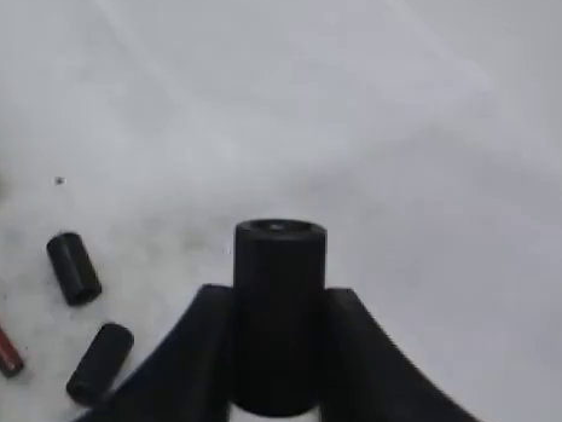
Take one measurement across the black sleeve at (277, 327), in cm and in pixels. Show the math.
True span ~ 3.5 cm
Edge pixels: (274, 416), (281, 219)
Span in the image = sqrt((281 - 274)**2 + (416 - 219)**2) = 197 px
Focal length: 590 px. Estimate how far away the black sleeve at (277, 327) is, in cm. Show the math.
Depth = focal length * true span / span in the image = 590 * 3.5 / 197 = 10.5 cm
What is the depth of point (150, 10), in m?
0.502
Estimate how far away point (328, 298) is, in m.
0.109
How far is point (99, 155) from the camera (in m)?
0.372
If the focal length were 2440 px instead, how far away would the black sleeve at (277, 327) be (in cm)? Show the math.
Depth = focal length * true span / span in the image = 2440 * 3.5 / 197 = 43.4 cm
